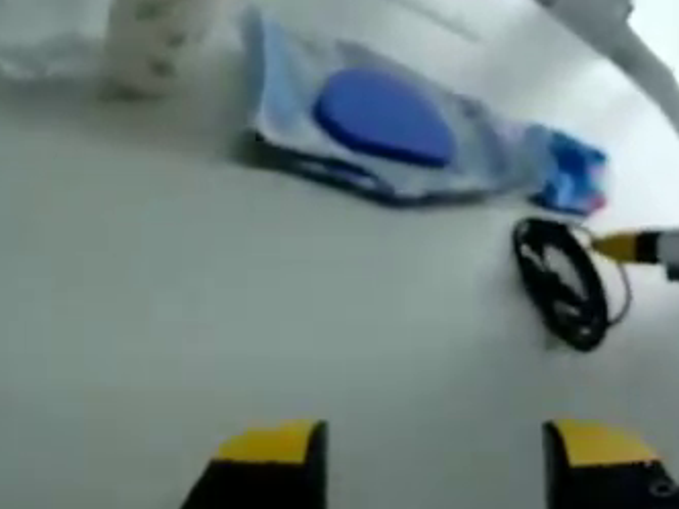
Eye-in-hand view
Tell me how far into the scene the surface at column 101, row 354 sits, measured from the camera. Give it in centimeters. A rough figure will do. The depth is 13 centimeters.
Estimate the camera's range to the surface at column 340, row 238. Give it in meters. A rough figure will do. 0.21 meters.
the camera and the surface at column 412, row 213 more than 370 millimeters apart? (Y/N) N.
